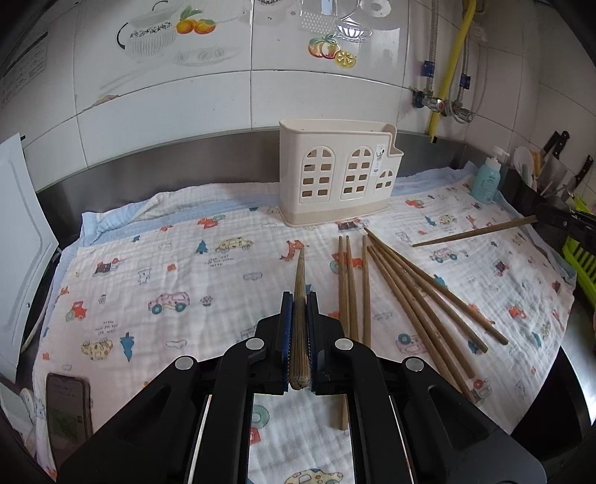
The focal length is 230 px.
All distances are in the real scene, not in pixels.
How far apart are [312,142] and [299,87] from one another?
0.181 metres

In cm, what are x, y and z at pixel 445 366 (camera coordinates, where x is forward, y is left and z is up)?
(17.1, -14.6, -12.7)

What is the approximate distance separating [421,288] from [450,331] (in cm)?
6.7

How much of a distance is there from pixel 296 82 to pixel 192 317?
1.297 ft

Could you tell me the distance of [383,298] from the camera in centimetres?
24.2

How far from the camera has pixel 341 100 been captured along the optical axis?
1.259 ft

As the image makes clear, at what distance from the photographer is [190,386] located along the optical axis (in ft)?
0.177

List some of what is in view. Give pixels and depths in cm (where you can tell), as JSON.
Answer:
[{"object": "phone", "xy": [69, 413]}, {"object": "loose chopsticks", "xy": [410, 298], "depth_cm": 23.7}, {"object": "cream holder", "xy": [337, 173], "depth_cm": 29.6}]

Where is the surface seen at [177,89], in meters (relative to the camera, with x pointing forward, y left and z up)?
(0.272, 0.201, 0.246)

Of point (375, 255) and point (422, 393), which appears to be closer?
point (422, 393)

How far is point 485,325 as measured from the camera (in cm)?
20.0

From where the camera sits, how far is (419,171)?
534mm

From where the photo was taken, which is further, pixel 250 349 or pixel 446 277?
pixel 446 277

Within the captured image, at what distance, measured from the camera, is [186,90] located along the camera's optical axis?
11.01 inches

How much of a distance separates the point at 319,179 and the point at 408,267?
163 millimetres

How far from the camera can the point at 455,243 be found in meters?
0.323

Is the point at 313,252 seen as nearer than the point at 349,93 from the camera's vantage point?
Yes

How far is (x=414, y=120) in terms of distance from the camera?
0.459 m
